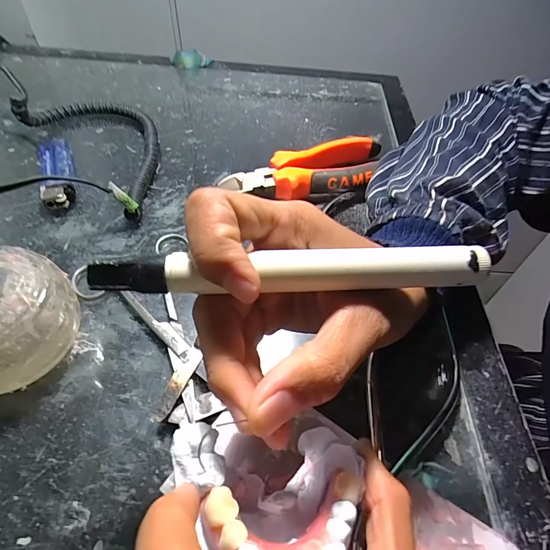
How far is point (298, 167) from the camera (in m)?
0.29
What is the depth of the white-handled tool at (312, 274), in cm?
13.2
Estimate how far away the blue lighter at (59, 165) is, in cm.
30.1
